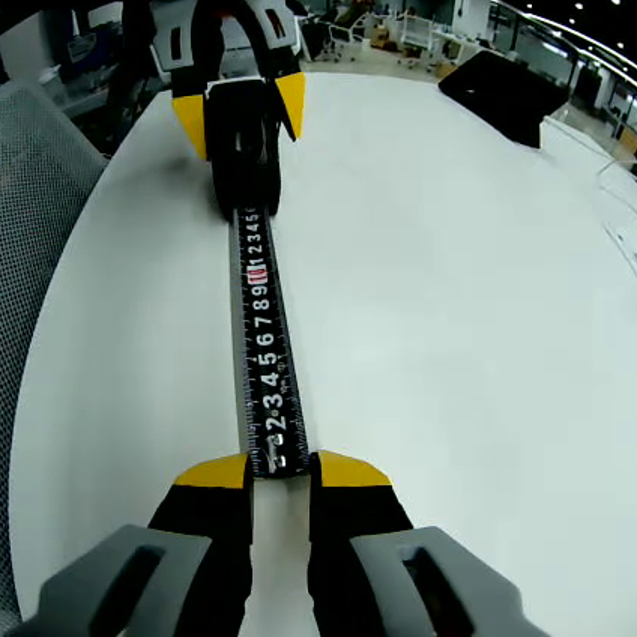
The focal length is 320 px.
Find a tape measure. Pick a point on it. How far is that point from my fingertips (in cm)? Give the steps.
Where the fingertips would meet: at (292, 442), depth ≈ 12.5 cm
Tape measure: at (277, 445), depth ≈ 11.6 cm
Ahead = object depth - fingertip depth = 11.6 - 12.5 = -0.9 cm
Right of the fingertips ≈ -0.6 cm
Down from the fingertips ≈ -0.3 cm
Straight-line distance = √(ahead² + right² + down²) = √((-0.9)² + (-0.6)² + (-0.3)²) = 1.1 cm
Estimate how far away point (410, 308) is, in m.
0.170
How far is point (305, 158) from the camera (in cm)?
27.3
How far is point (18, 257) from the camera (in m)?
0.194
